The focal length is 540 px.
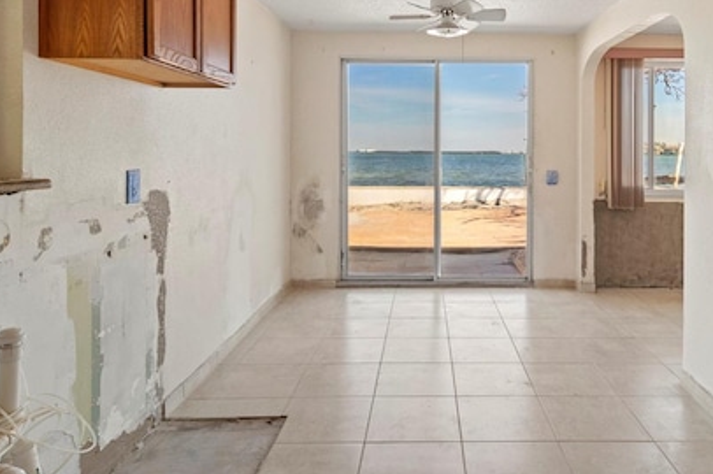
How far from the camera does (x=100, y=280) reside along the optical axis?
7.46 feet

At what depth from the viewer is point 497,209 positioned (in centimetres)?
1395

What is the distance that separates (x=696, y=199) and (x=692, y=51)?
81cm

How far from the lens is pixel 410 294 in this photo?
16.8 feet

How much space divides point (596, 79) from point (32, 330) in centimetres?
490

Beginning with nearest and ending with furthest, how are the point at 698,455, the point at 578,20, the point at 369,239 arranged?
the point at 698,455 < the point at 578,20 < the point at 369,239

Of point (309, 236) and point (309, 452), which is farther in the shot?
point (309, 236)

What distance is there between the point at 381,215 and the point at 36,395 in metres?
12.0

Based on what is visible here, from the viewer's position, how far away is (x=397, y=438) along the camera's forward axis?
99.4 inches

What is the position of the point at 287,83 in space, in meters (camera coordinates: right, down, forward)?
(-0.64, -1.47, 5.10)

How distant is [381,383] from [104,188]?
175 cm

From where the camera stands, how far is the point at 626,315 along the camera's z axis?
428 centimetres

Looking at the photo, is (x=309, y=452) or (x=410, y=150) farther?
(x=410, y=150)

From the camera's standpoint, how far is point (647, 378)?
3046 mm

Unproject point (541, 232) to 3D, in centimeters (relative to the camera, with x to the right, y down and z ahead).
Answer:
(185, -5, 516)

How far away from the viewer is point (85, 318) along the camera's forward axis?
7.17 ft

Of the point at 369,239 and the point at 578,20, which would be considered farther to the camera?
the point at 369,239

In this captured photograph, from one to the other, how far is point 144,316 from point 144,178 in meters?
0.63

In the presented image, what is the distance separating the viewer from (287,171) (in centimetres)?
524

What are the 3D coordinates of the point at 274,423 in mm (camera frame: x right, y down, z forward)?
(-378, 899, 2776)

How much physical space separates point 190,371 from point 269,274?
5.37ft

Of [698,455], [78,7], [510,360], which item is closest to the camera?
[78,7]

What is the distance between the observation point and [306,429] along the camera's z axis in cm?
267
